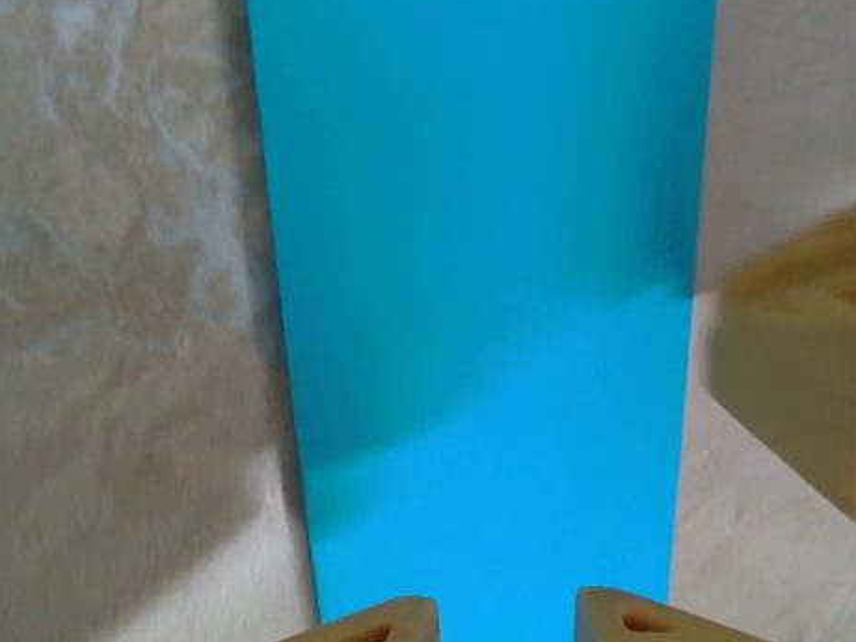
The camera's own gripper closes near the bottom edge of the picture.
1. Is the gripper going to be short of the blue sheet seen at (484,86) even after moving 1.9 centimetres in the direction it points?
Yep
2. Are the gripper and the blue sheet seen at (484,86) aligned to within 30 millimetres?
Nope
